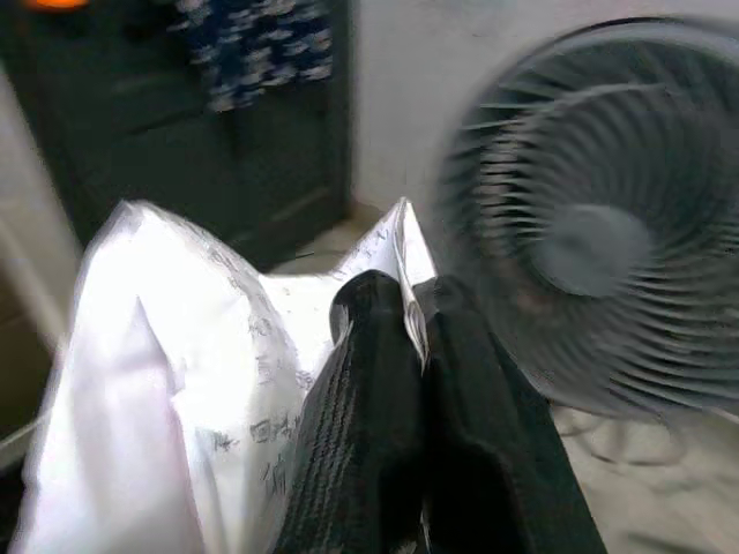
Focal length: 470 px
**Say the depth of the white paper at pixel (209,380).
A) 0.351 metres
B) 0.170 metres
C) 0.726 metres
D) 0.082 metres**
D

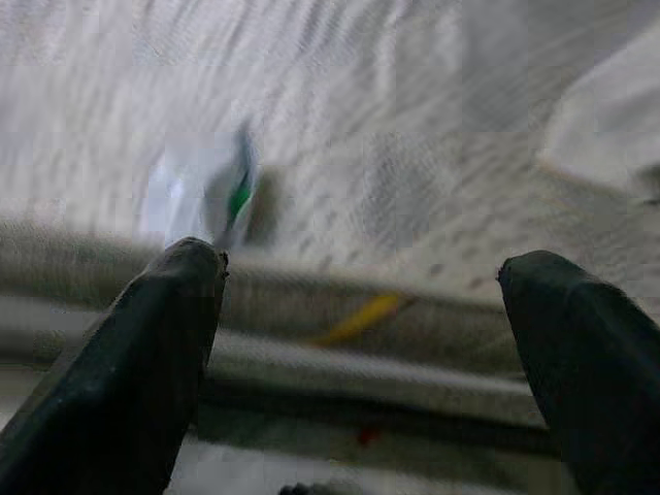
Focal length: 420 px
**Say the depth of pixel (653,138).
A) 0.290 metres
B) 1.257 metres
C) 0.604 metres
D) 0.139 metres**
A

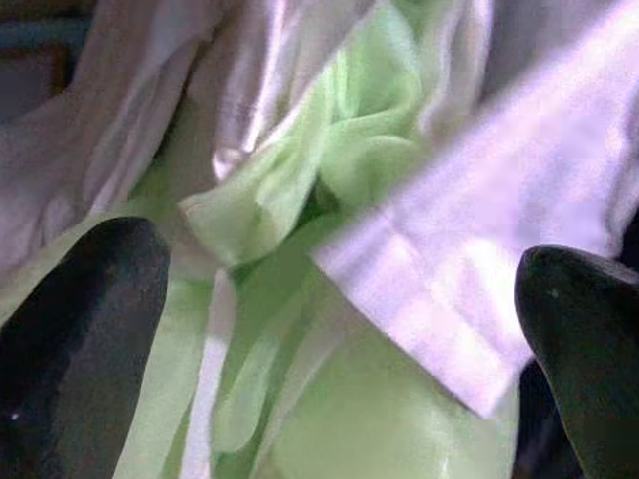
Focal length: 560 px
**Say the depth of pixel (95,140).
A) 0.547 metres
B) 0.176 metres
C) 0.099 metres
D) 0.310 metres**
D

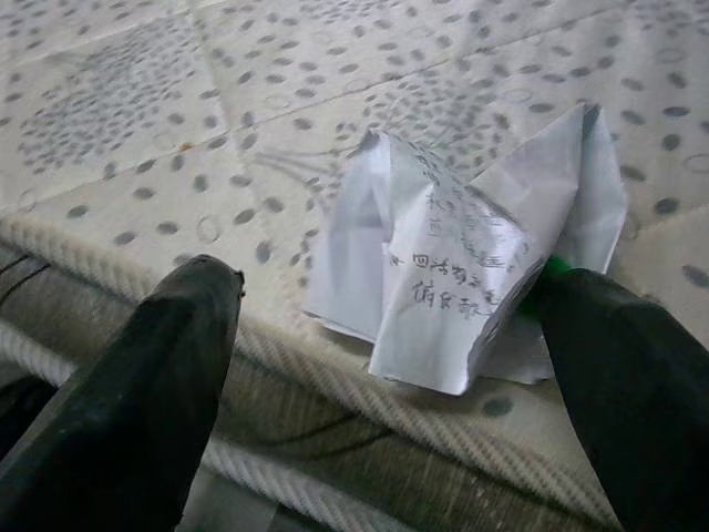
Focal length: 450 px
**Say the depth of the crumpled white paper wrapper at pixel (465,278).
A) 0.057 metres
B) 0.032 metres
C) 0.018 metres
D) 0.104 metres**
D

